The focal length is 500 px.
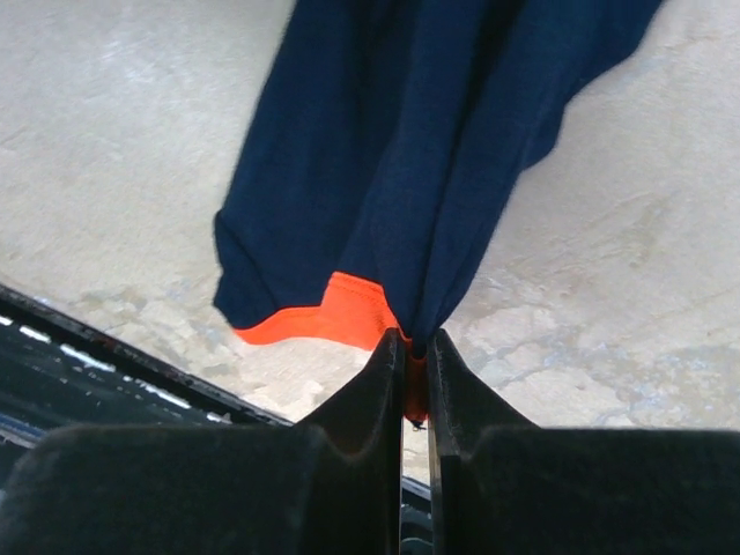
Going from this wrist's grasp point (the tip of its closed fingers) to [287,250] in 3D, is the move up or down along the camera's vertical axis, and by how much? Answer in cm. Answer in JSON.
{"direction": "up", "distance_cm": 2.9}

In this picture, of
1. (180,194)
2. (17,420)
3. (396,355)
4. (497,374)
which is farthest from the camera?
(17,420)

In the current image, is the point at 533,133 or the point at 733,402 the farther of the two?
the point at 733,402

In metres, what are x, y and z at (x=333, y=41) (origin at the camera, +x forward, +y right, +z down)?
(0.182, -0.013, -0.084)

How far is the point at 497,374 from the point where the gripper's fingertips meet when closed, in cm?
12.2

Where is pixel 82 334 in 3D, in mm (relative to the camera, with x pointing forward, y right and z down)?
(255, -138, 28)

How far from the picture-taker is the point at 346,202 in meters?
0.208

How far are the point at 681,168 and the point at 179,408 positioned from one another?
266 millimetres

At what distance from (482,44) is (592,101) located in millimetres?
59

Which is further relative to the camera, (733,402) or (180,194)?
(733,402)

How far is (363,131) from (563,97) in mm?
75

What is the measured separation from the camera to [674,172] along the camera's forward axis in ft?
0.654

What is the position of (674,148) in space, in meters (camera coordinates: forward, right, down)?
(0.195, 0.125, -0.053)

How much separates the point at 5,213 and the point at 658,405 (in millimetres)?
328

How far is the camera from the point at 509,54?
0.158 meters

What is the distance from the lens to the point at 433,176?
5.95 inches

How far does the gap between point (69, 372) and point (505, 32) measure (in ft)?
0.825

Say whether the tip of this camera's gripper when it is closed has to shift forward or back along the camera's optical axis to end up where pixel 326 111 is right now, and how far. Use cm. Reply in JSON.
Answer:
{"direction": "forward", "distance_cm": 4.4}

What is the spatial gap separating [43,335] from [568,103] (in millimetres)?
258

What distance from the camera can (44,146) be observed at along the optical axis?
0.693 ft

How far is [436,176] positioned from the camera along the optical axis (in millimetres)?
151

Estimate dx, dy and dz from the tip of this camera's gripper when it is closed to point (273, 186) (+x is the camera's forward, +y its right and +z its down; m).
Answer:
(0.059, -0.052, -0.054)

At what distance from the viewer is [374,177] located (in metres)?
0.192

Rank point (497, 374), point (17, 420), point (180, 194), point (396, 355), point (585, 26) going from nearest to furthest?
point (396, 355)
point (585, 26)
point (180, 194)
point (497, 374)
point (17, 420)

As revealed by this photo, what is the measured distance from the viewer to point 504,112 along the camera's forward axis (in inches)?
6.23

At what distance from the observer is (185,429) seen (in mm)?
36
